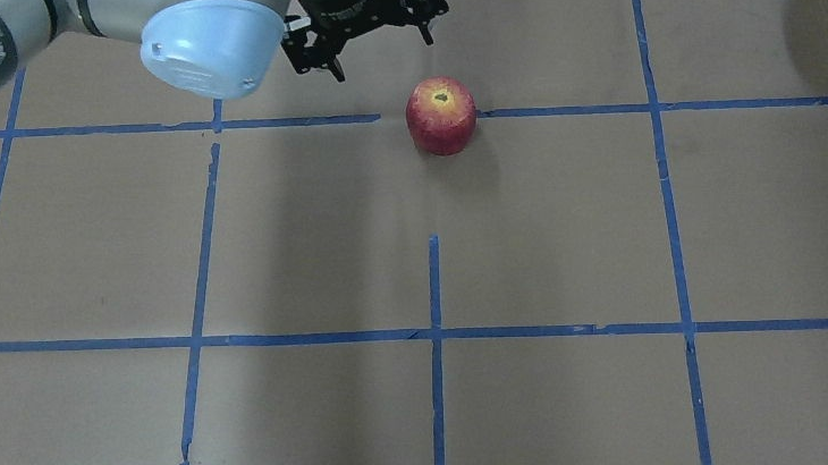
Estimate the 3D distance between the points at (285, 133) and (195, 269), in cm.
17.4
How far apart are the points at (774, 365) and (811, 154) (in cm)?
22.9
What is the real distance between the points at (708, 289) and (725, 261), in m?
0.035
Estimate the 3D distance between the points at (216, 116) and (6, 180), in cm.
23.8
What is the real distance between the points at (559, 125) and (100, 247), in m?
0.509
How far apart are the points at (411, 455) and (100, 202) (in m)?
0.426
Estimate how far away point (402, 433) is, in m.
0.747
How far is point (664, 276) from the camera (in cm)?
79.8
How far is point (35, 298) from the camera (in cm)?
82.8
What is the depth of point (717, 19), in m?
0.912
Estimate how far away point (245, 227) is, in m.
0.839
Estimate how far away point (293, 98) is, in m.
0.903
